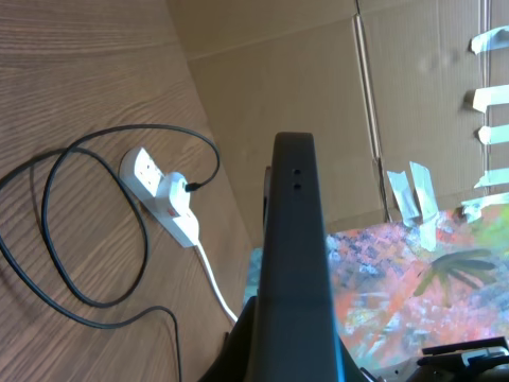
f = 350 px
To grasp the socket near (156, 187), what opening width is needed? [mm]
73 millimeters

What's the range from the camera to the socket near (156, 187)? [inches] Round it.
20 inches

